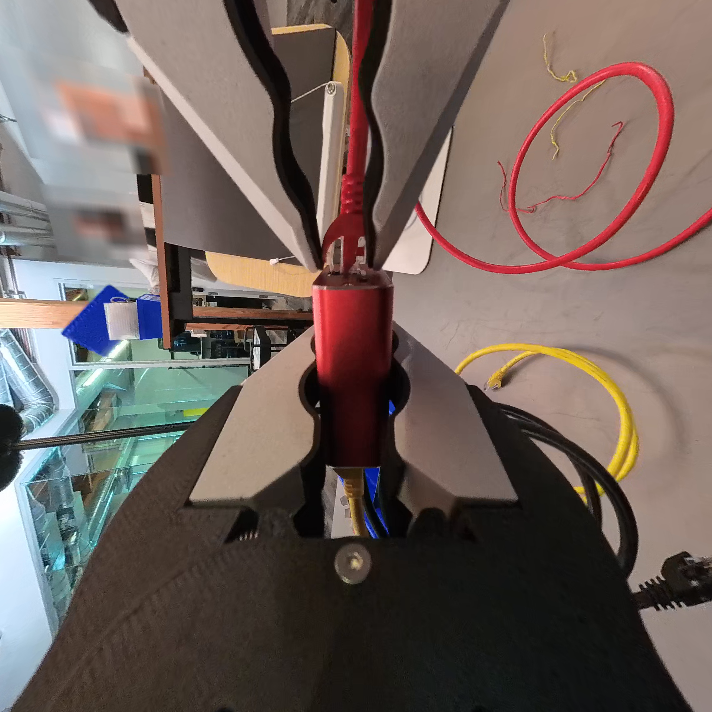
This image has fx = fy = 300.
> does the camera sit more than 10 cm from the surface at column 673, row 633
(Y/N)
Y
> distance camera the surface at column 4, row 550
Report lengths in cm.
Roughly 245.6 cm
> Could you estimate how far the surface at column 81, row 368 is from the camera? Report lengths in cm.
Roughly 337.3 cm
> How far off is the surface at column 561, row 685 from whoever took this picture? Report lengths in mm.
Roughly 38 mm
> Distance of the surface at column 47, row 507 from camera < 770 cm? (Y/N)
Y
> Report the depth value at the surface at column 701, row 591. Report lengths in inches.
Roughly 4.7 in
